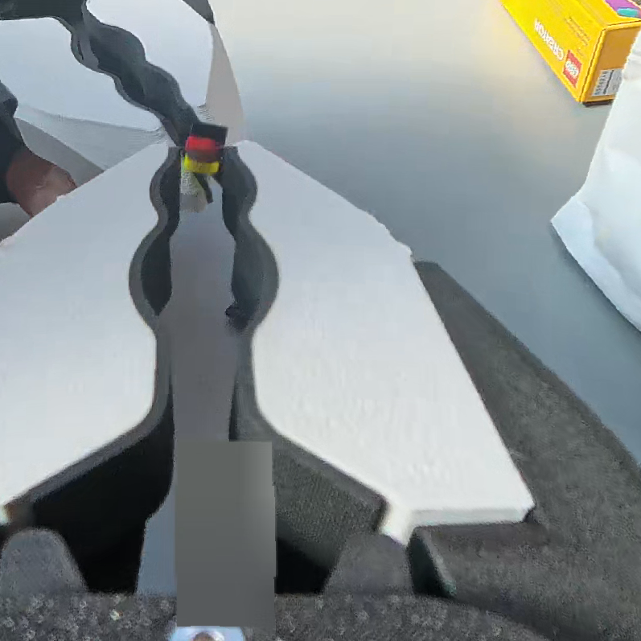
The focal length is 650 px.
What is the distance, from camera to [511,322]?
0.920 ft

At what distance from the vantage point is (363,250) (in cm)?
9.9

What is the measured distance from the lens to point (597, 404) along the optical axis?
262 mm

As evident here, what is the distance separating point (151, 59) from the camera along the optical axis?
159 mm

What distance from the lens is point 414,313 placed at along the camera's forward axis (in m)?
0.091

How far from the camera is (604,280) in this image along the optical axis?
11.11 inches

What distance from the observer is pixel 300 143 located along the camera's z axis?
0.341 metres
